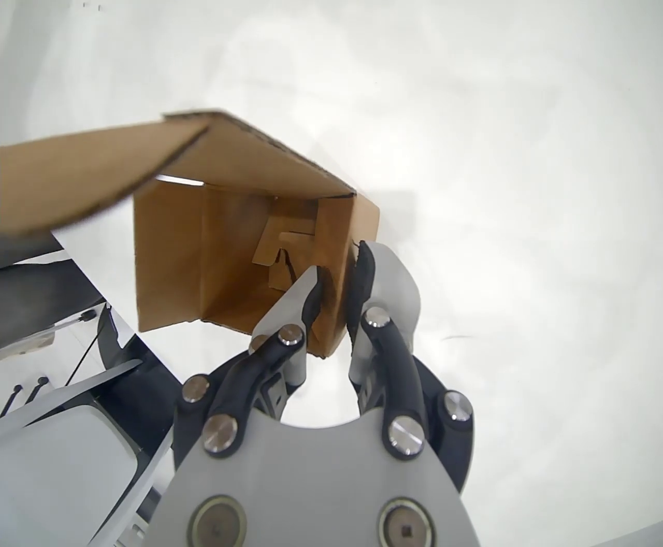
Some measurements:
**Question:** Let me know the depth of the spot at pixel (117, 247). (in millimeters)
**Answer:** 275 millimeters

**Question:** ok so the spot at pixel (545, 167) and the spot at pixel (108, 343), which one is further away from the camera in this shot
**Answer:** The spot at pixel (108, 343)

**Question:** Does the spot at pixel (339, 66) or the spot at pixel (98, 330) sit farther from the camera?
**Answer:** The spot at pixel (98, 330)

